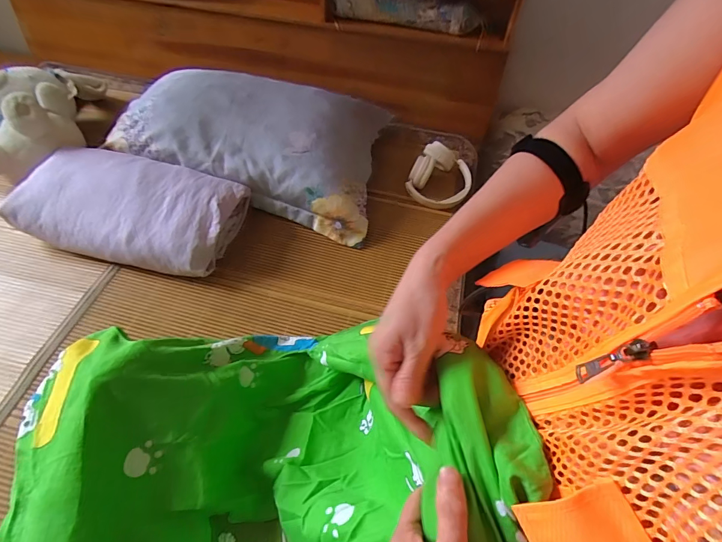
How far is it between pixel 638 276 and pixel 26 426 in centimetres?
70.0

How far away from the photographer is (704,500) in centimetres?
16.6

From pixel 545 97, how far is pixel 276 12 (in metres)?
0.866

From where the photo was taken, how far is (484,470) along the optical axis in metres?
0.258

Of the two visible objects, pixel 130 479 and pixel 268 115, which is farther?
pixel 268 115

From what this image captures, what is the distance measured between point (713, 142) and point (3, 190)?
130.1 centimetres

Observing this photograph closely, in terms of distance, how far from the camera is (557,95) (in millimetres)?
1247

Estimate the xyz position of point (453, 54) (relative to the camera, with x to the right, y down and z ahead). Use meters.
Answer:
(0.242, -0.569, 1.008)

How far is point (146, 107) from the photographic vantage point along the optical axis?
0.910 metres

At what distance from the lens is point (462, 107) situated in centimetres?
109.2

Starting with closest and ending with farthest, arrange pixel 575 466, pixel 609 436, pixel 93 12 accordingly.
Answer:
1. pixel 609 436
2. pixel 575 466
3. pixel 93 12

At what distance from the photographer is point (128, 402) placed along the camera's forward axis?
0.497m

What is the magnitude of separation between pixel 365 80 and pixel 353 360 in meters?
0.869

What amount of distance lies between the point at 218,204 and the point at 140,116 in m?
0.322

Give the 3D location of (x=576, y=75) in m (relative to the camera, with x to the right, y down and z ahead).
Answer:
(0.678, -0.616, 1.208)

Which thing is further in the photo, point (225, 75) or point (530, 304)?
point (225, 75)

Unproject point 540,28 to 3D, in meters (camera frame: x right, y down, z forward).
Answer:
(0.515, -0.694, 1.099)

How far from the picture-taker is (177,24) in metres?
1.112

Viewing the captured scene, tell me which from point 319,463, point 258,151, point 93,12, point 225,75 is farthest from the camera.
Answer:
point 93,12

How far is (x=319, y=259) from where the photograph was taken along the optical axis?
0.880 meters

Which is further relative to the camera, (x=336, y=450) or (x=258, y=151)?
(x=258, y=151)

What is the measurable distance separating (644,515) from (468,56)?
1069 mm

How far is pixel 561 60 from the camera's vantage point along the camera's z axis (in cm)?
117.5
